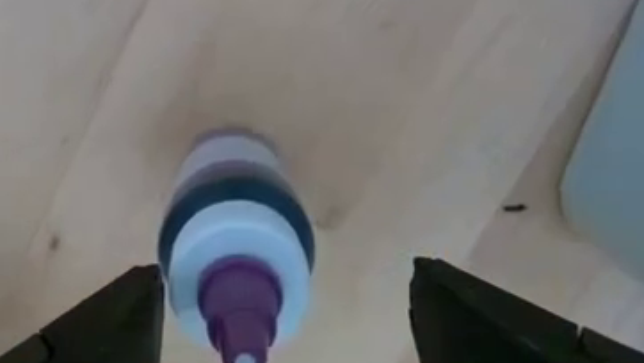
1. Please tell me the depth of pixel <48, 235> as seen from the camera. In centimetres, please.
About 18.6 centimetres
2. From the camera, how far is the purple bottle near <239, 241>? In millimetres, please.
About 95 millimetres
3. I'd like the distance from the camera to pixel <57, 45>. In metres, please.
About 0.172 metres
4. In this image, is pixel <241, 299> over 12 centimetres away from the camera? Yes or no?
No
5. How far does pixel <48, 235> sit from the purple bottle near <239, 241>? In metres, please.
About 0.121 metres
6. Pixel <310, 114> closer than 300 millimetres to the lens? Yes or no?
Yes
